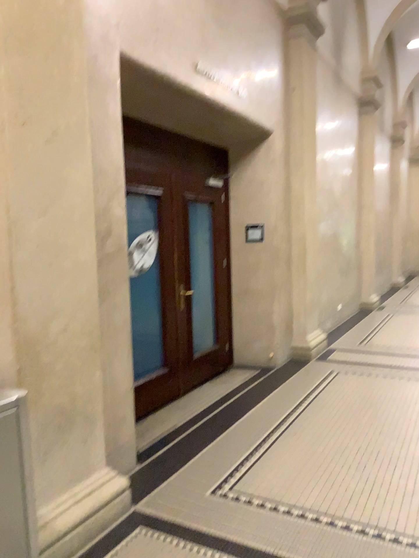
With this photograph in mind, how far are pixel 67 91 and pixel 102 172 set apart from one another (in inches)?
22.6

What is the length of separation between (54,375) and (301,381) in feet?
10.5

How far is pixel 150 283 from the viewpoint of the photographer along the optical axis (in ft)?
13.8

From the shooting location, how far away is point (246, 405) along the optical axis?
4.28 metres

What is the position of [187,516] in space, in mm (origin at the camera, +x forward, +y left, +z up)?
(2559, 124, -1313)

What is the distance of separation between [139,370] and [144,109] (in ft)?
7.24

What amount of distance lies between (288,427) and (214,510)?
1301mm

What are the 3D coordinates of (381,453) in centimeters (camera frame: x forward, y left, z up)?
(325, -119, -123)

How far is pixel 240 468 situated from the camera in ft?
10.1

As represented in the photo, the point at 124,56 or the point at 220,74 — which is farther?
the point at 220,74

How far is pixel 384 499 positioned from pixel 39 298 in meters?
2.20

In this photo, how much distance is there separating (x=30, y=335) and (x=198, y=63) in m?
2.76

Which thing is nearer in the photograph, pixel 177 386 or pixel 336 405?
pixel 336 405

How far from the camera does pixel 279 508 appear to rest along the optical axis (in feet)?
8.57

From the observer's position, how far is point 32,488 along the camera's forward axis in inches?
69.1

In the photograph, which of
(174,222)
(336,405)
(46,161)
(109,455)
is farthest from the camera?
(174,222)

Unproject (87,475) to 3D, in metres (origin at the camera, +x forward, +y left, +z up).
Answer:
(2.50, 0.66, -1.06)

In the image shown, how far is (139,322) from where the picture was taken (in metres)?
4.07

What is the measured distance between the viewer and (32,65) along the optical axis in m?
2.16

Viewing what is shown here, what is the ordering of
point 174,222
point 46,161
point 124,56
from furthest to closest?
point 174,222 > point 124,56 > point 46,161

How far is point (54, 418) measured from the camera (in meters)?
2.30

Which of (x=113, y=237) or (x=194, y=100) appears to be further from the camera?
(x=194, y=100)

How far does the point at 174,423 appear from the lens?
12.8 ft
